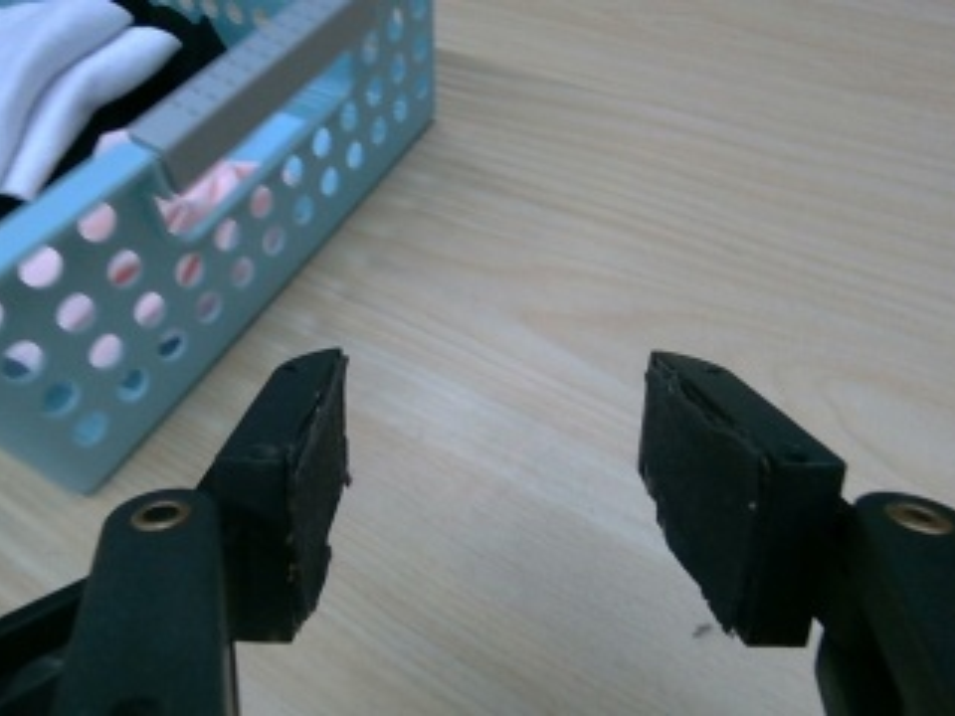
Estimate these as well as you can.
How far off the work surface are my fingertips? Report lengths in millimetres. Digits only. 66
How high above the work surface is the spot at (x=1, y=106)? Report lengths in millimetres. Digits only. 42
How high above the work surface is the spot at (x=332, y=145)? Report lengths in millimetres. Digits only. 34
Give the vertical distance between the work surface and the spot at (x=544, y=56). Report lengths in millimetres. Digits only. 0
